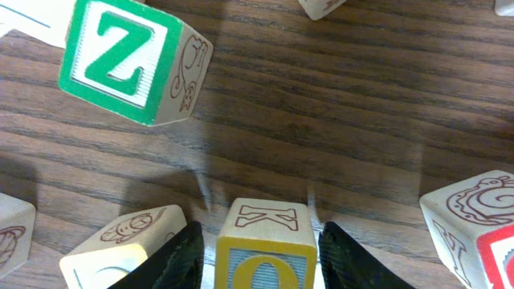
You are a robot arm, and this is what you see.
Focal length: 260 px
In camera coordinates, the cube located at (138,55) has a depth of 6.8 cm.
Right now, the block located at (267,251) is 2.1 cm from the gripper tips.
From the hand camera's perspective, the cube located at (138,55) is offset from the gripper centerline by 6.3 cm up.
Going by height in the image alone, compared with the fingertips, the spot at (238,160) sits higher.
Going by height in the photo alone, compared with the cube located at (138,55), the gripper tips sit lower.
